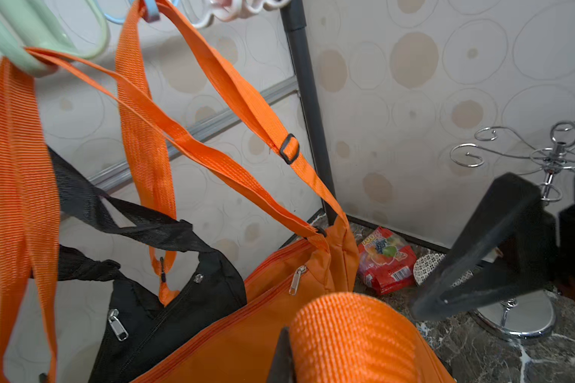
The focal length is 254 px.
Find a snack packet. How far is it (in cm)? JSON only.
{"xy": [385, 260], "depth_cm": 63.5}
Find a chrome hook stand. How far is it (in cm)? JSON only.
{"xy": [550, 158], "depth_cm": 35.3}
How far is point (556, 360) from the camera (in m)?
0.436
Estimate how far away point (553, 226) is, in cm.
12.2
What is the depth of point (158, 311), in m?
0.308
